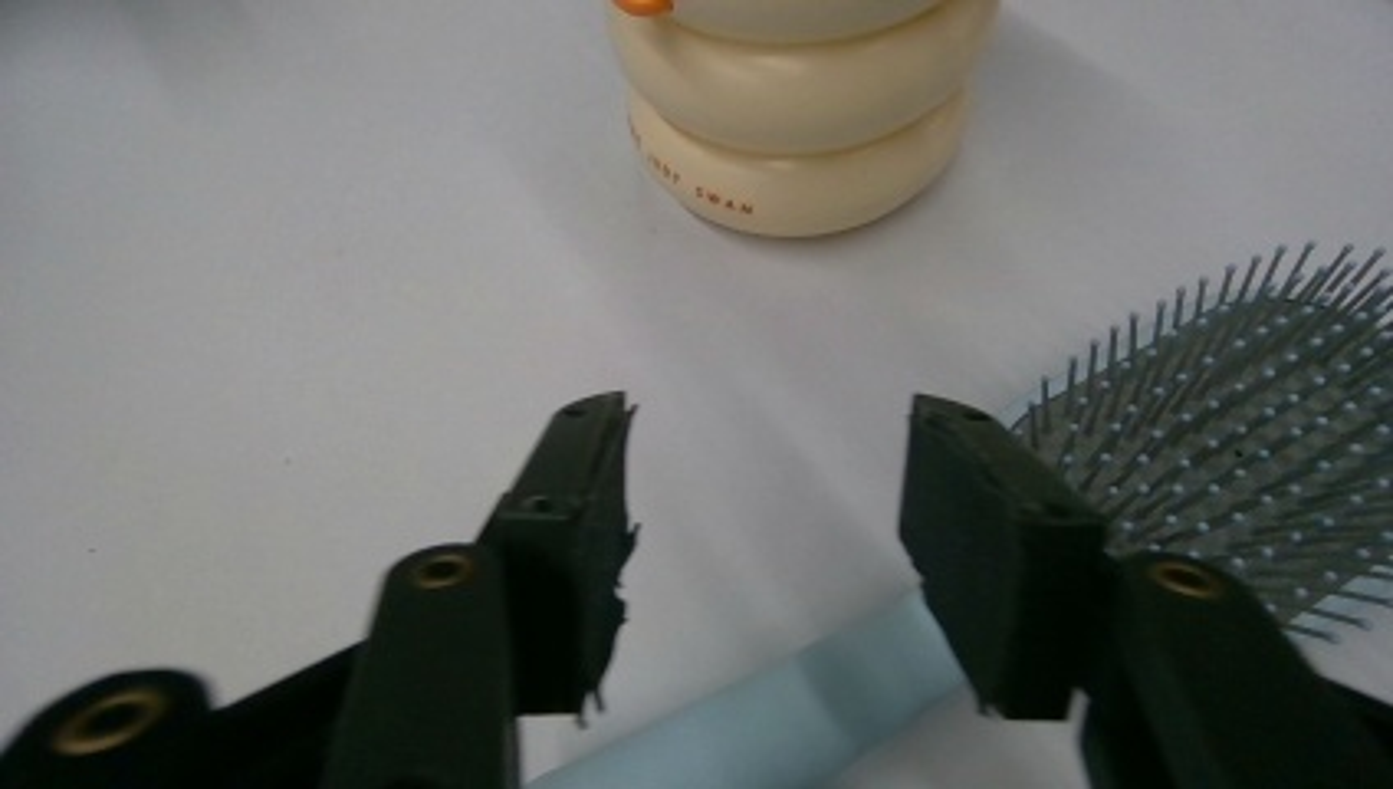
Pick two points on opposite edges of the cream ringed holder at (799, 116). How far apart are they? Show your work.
Physical size ≈ 9.4 cm
Opposite edges: (629, 119), (964, 119)
Apparent size = 964 − 629 = 335 px
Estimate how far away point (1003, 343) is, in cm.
19.4
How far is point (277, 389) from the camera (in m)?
0.21
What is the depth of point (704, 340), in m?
0.20
